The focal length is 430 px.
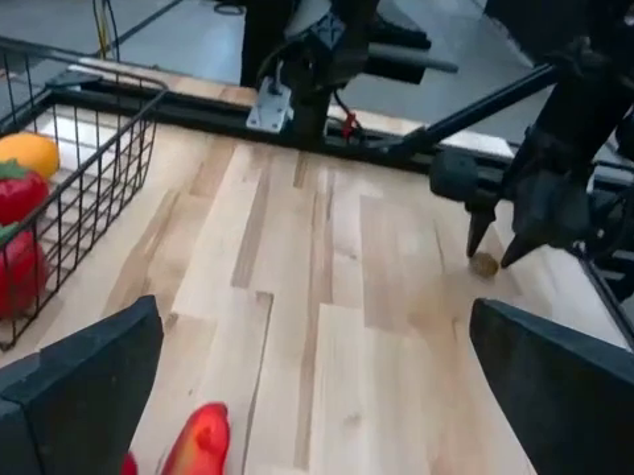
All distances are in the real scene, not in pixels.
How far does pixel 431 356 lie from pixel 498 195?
170 mm

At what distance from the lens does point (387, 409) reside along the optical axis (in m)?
0.341

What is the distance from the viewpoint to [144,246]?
417 millimetres

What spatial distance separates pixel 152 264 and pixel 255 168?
0.215 meters

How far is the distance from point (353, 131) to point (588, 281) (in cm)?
35.7

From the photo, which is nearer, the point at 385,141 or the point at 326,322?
the point at 326,322

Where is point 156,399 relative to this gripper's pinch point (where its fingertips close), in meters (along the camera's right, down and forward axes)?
(-0.119, 0.099, 0.194)

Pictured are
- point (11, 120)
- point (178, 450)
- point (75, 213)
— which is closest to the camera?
point (178, 450)

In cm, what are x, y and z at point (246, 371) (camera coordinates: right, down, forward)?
(-5.7, 10.7, 33.8)

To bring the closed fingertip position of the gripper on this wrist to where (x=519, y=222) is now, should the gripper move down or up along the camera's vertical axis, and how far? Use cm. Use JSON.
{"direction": "up", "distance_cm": 3.3}

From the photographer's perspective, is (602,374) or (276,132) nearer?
(602,374)

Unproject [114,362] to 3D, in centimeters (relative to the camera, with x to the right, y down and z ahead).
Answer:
(-3.8, 2.4, 7.8)

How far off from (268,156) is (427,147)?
0.741 feet

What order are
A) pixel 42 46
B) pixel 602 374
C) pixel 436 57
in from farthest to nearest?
pixel 42 46, pixel 436 57, pixel 602 374

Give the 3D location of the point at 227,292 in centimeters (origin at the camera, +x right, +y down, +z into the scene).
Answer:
(-8.4, 5.1, 39.6)

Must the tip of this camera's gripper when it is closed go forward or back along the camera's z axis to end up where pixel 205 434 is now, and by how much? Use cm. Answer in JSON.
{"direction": "forward", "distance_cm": 15.5}

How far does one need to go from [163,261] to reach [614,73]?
1.339 feet

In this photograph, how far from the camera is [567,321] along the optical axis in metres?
0.465

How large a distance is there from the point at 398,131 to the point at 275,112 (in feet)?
0.696

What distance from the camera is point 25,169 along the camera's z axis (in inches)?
14.77

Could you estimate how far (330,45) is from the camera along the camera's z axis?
514 mm

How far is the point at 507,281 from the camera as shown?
49.4 cm

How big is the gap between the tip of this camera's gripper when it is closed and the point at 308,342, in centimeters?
27.3

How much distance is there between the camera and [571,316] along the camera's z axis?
472 mm

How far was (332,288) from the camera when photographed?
16.86 inches

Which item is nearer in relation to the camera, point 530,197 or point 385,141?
point 530,197

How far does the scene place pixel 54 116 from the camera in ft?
1.666
